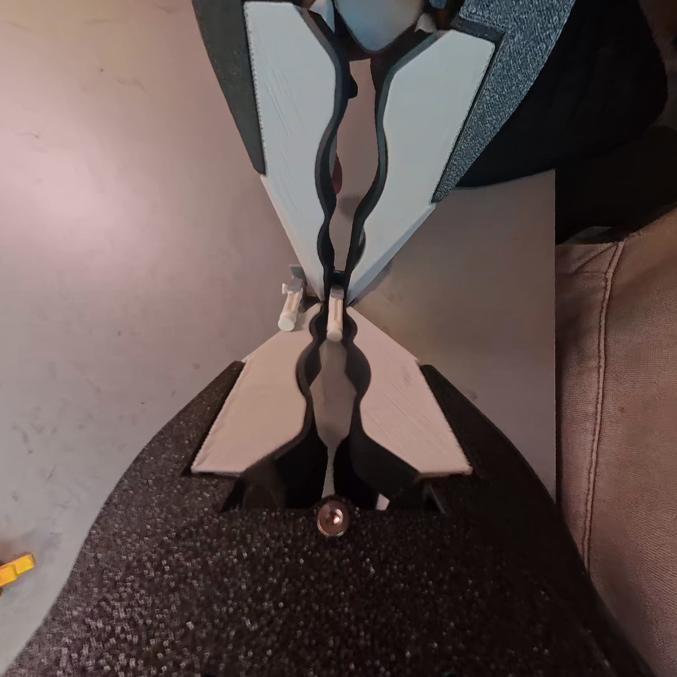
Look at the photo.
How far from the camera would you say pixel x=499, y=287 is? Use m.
0.17 m
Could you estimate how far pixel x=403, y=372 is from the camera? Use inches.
4 in
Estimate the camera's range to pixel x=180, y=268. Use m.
0.16 m
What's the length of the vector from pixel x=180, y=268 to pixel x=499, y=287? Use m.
0.19 m
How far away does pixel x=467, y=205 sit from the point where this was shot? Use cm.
18 cm
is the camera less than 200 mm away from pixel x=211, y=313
Yep
